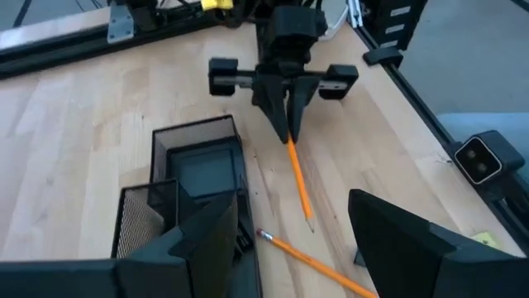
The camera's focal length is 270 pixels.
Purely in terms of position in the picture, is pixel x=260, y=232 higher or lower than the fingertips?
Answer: lower
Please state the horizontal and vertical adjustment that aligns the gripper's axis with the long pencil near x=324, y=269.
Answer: right 0.048 m; down 0.151 m
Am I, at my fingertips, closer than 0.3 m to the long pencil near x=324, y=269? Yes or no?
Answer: yes
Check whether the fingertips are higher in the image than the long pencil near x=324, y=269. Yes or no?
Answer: yes
